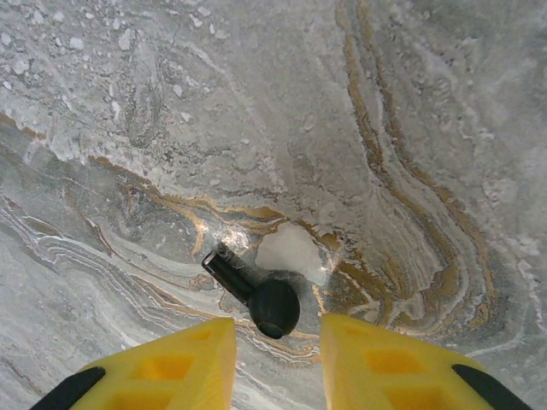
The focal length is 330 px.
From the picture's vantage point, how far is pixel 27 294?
14.1cm

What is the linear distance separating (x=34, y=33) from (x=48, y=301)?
0.10 metres

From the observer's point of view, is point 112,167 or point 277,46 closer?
point 277,46

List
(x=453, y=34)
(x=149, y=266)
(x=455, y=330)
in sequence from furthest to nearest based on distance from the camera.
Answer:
(x=149, y=266) → (x=455, y=330) → (x=453, y=34)

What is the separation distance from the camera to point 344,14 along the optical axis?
70mm

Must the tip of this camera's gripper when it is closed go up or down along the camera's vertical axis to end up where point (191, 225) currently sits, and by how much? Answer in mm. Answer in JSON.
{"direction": "up", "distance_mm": 29}

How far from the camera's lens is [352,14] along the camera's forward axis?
0.228ft

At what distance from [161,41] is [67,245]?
0.274 ft

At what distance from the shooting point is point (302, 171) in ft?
0.28

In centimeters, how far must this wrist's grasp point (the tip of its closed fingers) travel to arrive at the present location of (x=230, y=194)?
4.1

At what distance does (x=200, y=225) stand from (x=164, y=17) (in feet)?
0.18

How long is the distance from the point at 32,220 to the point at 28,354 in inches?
3.21

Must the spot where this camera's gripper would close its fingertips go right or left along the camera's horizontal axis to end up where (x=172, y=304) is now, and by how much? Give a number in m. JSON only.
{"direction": "left", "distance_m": 0.037}

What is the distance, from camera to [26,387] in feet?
0.57

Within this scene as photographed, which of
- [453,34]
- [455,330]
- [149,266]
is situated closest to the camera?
[453,34]

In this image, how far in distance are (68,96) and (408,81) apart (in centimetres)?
9.3

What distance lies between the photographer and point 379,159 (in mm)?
79

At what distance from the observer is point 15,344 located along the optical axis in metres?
0.16

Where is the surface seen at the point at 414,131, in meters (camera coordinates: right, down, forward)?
(0.031, -0.017, 0.075)

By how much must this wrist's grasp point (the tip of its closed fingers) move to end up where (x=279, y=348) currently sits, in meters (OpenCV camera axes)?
(0.000, 0.013, 0.018)

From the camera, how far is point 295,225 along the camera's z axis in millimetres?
92

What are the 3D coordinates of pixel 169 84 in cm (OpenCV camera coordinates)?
(-2.7, -3.2, 8.7)

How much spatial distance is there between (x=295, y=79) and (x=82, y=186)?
3.08 inches

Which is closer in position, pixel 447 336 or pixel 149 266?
pixel 447 336

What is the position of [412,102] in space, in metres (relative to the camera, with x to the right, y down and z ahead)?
(0.030, -0.022, 0.073)

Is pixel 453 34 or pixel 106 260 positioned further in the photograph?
pixel 106 260

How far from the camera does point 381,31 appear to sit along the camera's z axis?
0.227ft
